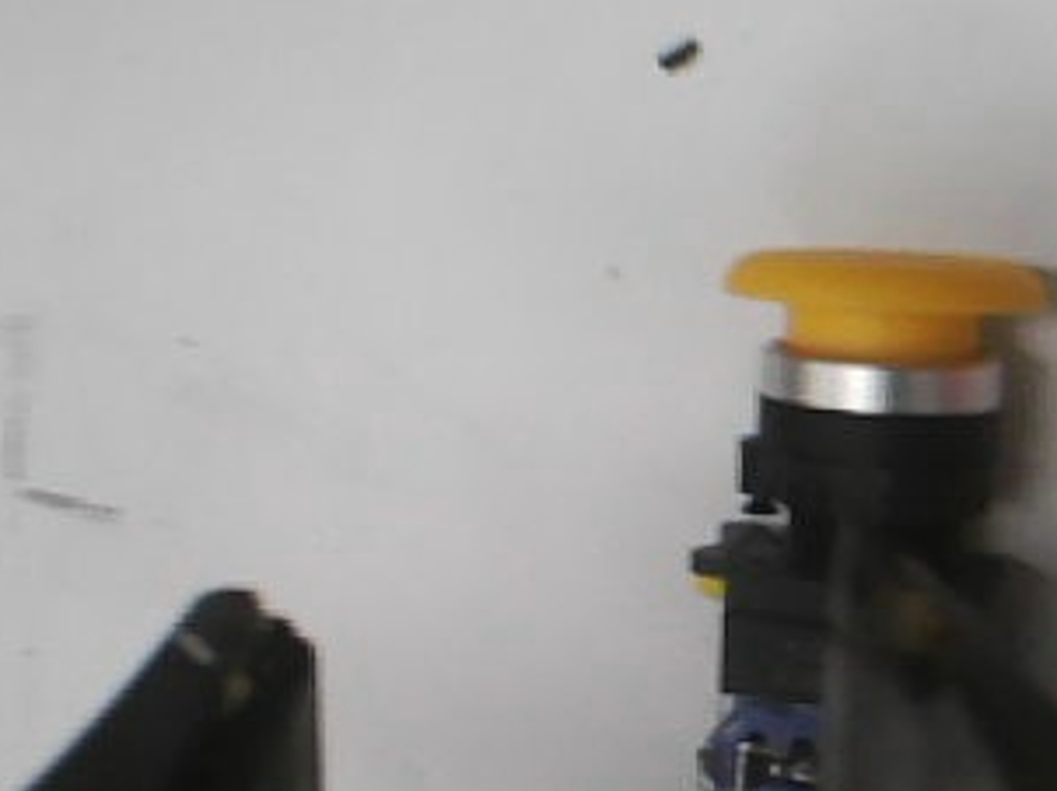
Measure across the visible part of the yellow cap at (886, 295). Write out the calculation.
Actual size ~ 1.3 cm
Endpoints: (883, 361), (889, 253)
Size in pixels = sqrt((889 - 883)**2 + (361 - 253)**2) = 108 px
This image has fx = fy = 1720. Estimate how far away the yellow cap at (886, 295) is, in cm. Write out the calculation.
Distance = focal length * actual size / size in pixels = 1720 * 1.3 / 108 = 20.7 cm
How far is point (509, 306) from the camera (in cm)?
24.4
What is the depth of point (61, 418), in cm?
26.5
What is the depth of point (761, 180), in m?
0.234
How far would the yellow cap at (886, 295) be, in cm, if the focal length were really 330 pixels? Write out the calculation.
Distance = focal length * actual size / size in pixels = 330 * 1.3 / 108 = 4.0 cm
